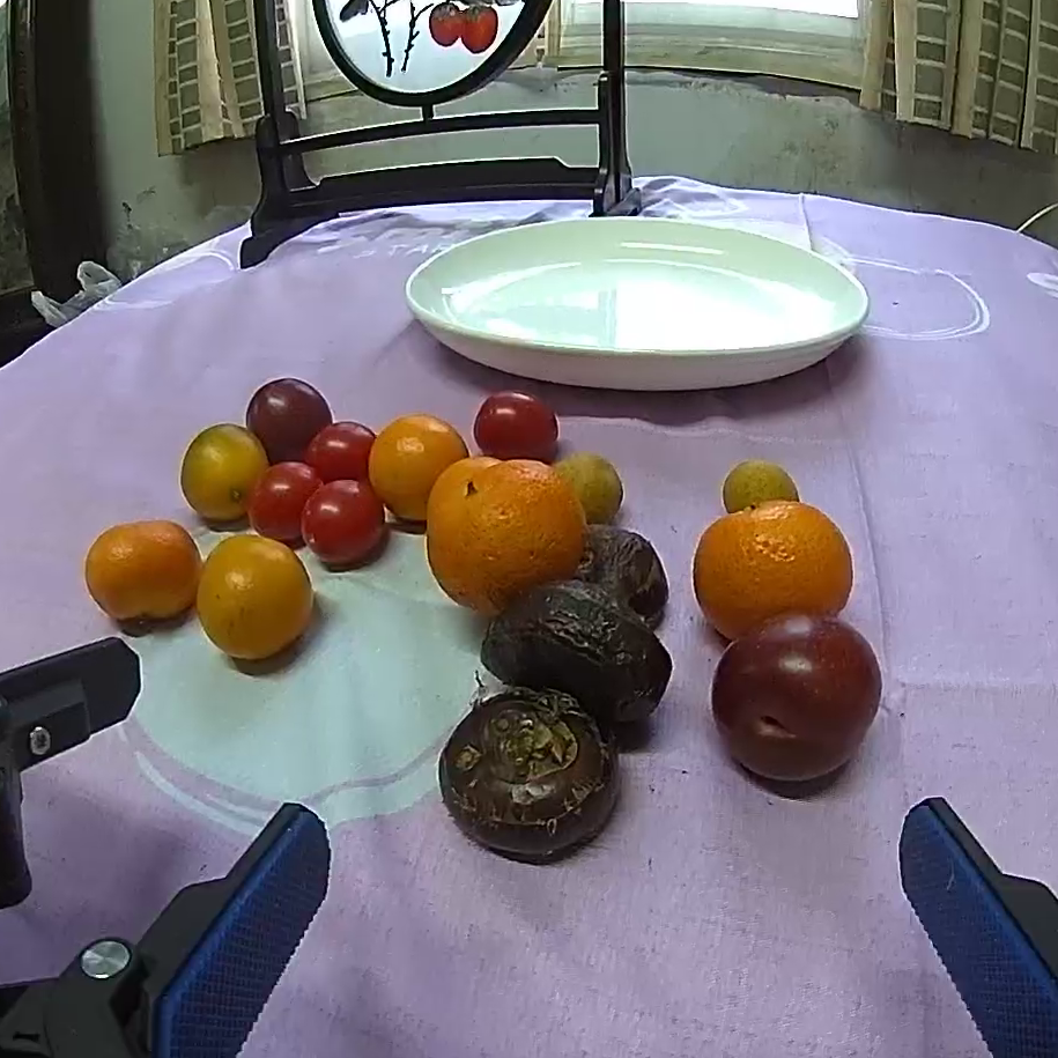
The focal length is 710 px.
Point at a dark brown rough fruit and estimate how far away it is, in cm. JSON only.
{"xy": [527, 767], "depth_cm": 15.4}
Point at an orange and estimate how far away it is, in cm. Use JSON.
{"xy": [764, 563], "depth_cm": 18.4}
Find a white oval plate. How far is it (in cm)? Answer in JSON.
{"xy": [591, 302], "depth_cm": 39.9}
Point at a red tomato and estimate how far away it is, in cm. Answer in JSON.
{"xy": [340, 522], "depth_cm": 22.4}
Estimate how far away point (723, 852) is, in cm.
15.7
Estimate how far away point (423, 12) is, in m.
0.44
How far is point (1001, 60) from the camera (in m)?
0.66
